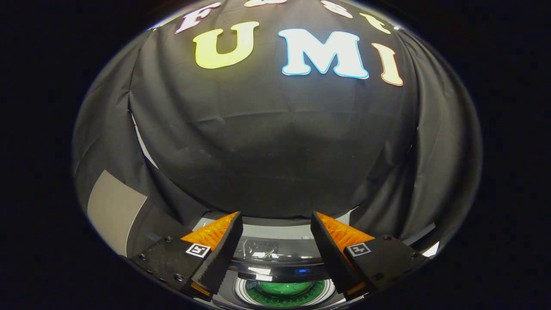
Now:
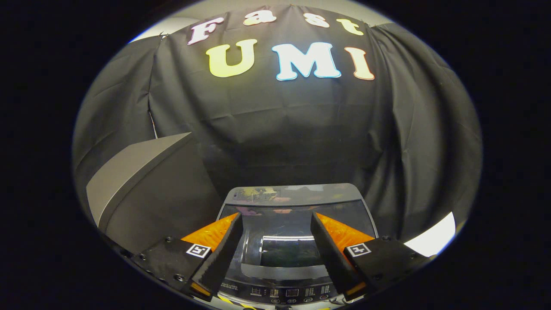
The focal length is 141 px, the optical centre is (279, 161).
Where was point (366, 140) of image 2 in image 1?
[380, 155]
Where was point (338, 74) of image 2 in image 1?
[365, 74]
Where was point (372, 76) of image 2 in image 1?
[401, 82]
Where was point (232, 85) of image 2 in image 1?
[222, 78]
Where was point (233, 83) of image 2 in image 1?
[224, 76]
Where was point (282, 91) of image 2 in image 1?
[289, 90]
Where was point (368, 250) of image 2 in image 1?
on the gripper
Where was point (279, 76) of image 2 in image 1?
[285, 69]
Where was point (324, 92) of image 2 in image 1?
[344, 96]
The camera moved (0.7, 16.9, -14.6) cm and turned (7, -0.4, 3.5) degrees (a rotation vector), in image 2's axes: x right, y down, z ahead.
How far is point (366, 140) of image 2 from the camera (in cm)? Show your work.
Match in image 1: (380, 155)
Lens distortion: too large to triangulate
Depth ≈ 81.8 cm
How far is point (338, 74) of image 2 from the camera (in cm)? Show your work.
Match in image 1: (365, 74)
Lens distortion: too large to triangulate
Depth ≈ 59.7 cm
